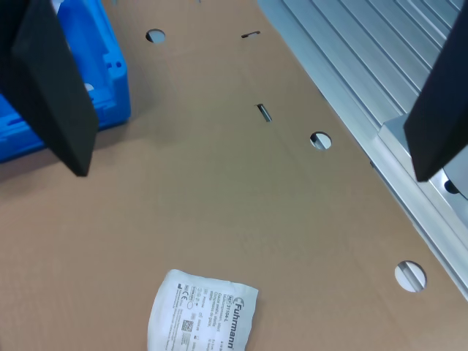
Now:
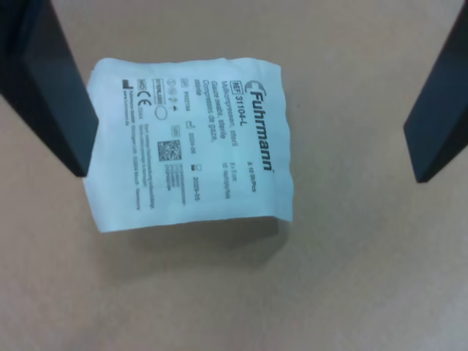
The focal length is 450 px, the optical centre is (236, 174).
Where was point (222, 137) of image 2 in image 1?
[213, 325]
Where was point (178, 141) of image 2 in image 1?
[192, 322]
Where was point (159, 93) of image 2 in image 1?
[192, 294]
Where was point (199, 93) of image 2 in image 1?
[210, 299]
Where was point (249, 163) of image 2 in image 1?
[221, 342]
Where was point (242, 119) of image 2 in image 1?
[226, 318]
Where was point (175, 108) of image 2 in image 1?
[196, 304]
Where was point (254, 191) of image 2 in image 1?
out of view
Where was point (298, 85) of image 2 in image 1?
[270, 297]
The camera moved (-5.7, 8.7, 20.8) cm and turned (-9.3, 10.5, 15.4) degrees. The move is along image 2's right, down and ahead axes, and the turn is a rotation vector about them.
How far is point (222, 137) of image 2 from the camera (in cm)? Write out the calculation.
Same point in image 1: (213, 325)
Lens distortion: small
Corrected for the turn = (213, 325) rotated by (9.3, -10.5, -15.4) degrees = (163, 261)
Disparity in y = 261 - 137 = 124 px
Pixels from centre = 261 - 174 = 87 px
Depth = (focal length * move down - pixels from centre * move ahead) / disparity = (450 * 8.7 - 87 * 20.8) / 124 = (3915 - 1809.6) / 124 = 2105.4 / 124 = 17.0 cm
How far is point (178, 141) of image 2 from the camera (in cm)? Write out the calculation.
Same point in image 1: (192, 322)
Lens distortion: small
Corrected for the turn = (192, 322) rotated by (9.3, -10.5, -15.4) degrees = (142, 265)
Disparity in y = 265 - 141 = 124 px
Pixels from centre = 265 - 174 = 91 px
Depth = (focal length * move down - pixels from centre * move ahead) / disparity = (450 * 8.7 - 91 * 20.8) / 124 = (3915 - 1892.8) / 124 = 2022.2 / 124 = 16.3 cm
